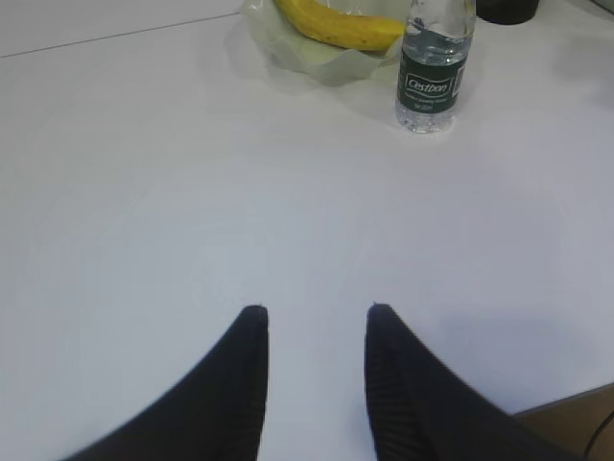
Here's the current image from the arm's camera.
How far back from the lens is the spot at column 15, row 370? Approx. 0.353 meters.
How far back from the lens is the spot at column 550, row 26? Approx. 0.593 meters.
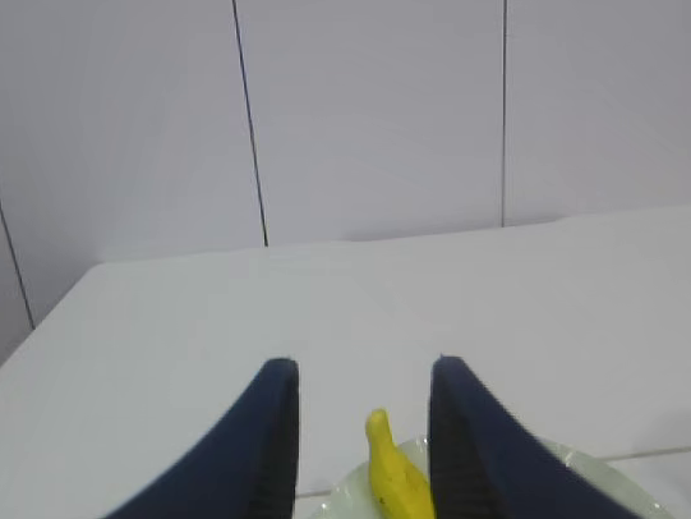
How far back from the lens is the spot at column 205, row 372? Approx. 0.684 meters.
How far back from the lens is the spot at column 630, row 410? Approx. 0.556 meters.
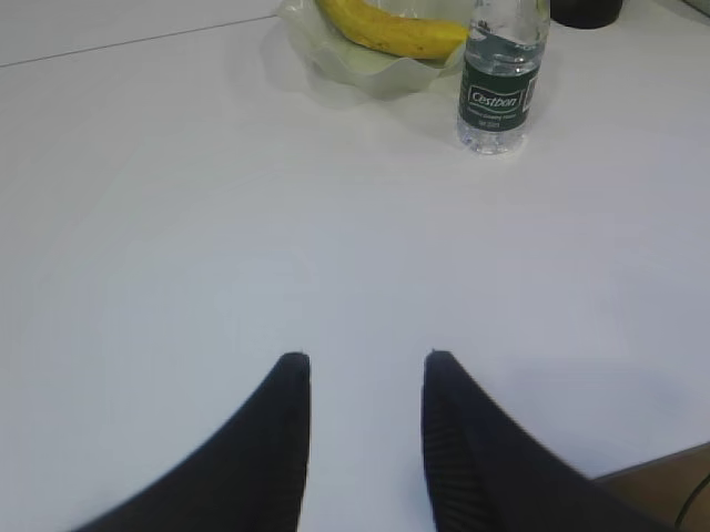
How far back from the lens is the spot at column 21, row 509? Approx. 0.321 meters.
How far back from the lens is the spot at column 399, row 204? Approx. 0.451 meters.
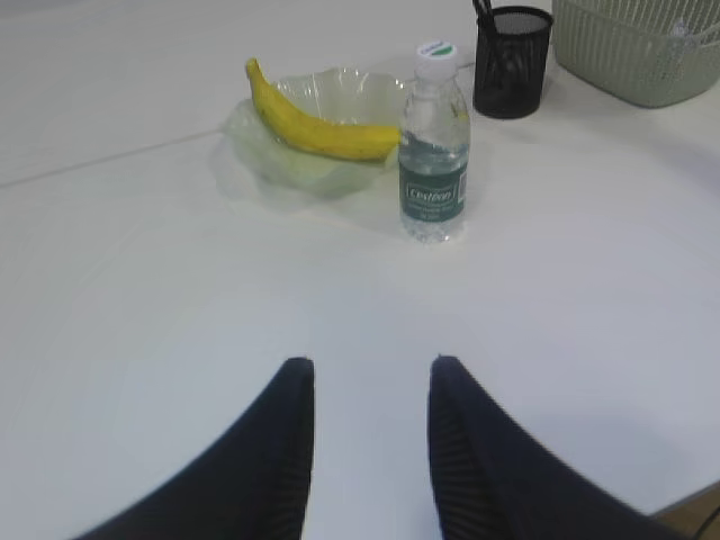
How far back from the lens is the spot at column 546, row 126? Approx. 0.638 meters.
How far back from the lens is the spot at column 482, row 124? Approx. 0.653 meters.
